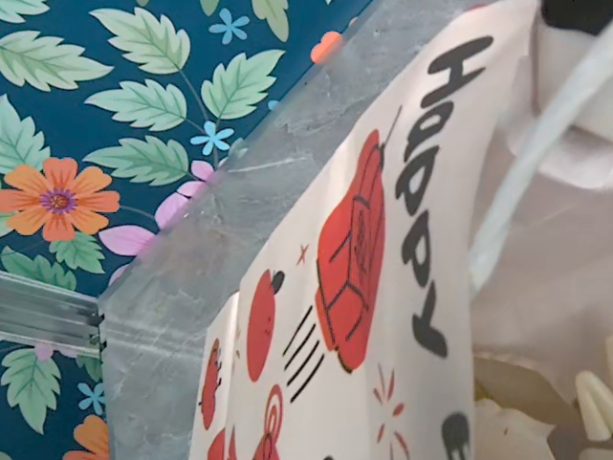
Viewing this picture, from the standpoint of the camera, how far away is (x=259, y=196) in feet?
1.742

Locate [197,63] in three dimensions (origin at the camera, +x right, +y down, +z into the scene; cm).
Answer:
(-8.1, -12.6, 54.9)

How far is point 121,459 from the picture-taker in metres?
0.548

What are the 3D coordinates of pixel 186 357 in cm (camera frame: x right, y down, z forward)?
(-8.0, 8.7, 52.9)

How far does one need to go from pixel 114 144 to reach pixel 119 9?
0.115 metres

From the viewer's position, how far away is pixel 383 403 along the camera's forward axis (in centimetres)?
12.2

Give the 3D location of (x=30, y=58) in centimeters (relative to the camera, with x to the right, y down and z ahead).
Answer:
(-18.7, -11.7, 52.2)

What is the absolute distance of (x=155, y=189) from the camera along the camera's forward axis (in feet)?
2.047

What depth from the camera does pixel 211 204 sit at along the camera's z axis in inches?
22.69

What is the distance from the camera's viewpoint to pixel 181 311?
1.821ft

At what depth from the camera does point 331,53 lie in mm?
534

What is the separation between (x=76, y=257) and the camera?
2.168 ft

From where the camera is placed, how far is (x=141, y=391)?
0.559 m
